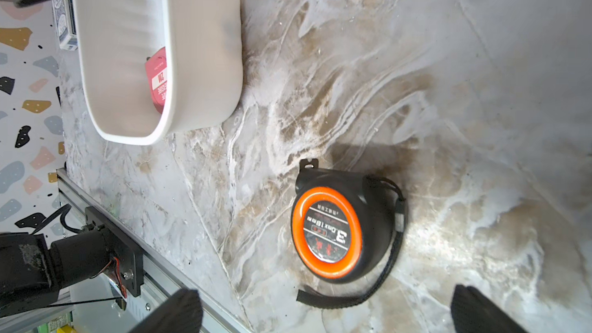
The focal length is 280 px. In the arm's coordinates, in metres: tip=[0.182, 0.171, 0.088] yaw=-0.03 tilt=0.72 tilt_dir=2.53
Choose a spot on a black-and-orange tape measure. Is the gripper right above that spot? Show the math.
Black-and-orange tape measure: at (336, 232)
Spot straight below the gripper: (403, 234)
Gap right in the picture ≈ -0.024 m
Gap up in the picture ≈ 0.005 m
Picture right, in the arm's axes = (cos(yaw), sin(yaw)) = (cos(-0.03), sin(-0.03)) = (1.000, -0.030)
Picture up, in the arm's axes = (-sin(yaw), cos(yaw)) = (0.030, 1.000)
Move = gap right * picture right + gap up * picture up = -0.024 * (1.000, -0.030) + 0.005 * (0.030, 1.000) = (-0.024, 0.006) m
Target = tip + move = (0.182, 0.171) + (-0.024, 0.006) = (0.158, 0.177) m
Length of the move = sqrt((-0.024)^2 + 0.006^2) = 0.025 m
Lined up (within 0.02 m)? 0.025 >= 0.02, so no
